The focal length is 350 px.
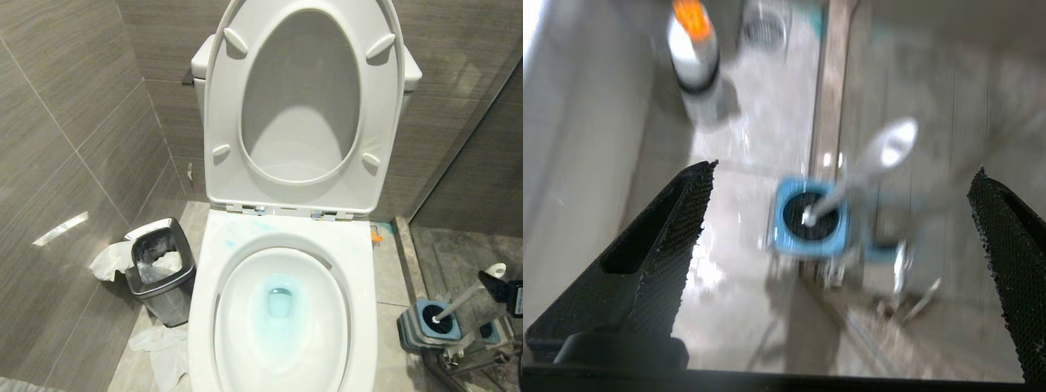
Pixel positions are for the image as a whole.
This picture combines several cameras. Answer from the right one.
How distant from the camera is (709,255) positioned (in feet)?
2.046

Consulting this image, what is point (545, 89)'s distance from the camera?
26.5 cm

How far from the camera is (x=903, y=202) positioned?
0.669 m

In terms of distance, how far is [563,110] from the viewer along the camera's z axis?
313 mm

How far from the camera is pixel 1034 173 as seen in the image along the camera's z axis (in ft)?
2.381

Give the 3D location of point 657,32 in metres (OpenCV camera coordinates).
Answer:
(-0.243, -0.314, 0.689)

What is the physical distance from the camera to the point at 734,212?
0.642 m

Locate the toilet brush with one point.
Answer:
(863,169)

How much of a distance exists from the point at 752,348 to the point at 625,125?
42.2 centimetres

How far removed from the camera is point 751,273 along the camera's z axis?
62.3 centimetres

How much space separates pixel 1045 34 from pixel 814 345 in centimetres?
77.1

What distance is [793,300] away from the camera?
62.3 centimetres

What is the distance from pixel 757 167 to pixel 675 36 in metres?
0.284

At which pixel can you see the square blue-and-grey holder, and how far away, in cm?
(811, 224), 48.3 cm

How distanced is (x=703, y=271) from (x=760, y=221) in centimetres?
13.0

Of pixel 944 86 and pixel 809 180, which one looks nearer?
pixel 809 180

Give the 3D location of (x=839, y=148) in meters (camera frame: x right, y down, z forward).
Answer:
(0.104, -0.089, 0.651)

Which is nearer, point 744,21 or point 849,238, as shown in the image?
point 849,238

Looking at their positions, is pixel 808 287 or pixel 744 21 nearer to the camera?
pixel 808 287
